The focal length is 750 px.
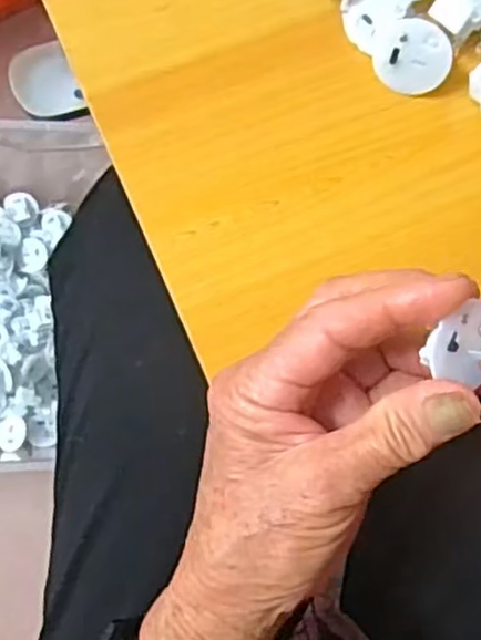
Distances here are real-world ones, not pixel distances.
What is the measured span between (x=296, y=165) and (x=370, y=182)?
3.3 centimetres

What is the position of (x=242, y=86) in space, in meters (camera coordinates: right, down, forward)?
(0.002, -0.099, 0.336)

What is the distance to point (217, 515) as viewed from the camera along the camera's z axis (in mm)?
252

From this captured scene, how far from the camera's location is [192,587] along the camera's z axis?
25.8cm

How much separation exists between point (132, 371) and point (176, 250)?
6.7 cm

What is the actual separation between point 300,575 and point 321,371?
0.069 m

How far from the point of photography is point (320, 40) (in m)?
0.341

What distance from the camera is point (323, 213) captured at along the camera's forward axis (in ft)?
1.073

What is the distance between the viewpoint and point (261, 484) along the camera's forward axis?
0.247m

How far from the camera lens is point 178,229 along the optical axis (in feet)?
1.055

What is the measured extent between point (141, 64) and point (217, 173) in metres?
0.055

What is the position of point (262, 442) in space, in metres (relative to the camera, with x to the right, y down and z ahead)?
(0.008, 0.042, 0.253)

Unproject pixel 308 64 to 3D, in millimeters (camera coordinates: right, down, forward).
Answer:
(31, -111, 340)

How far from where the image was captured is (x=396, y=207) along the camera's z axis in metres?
0.330

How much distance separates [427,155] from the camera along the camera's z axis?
0.336 metres

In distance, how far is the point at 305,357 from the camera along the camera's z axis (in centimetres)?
25.0
